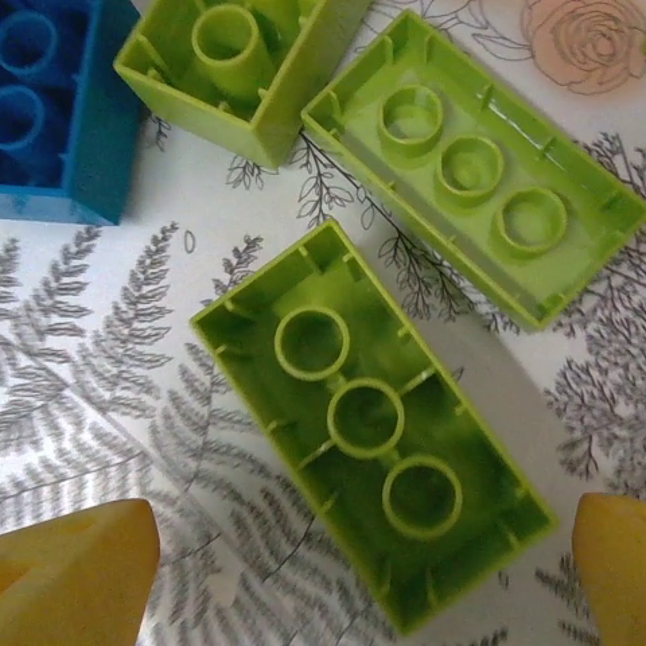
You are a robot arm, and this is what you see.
Looking from the green lego at x=413, y=485 in the image, is the blue lego at x=37, y=117 up or down?
A: up
B: down
A
On the image's horizontal axis, does the green lego at x=413, y=485 fall left or right of the blue lego at x=37, y=117?
A: left
B: right
B
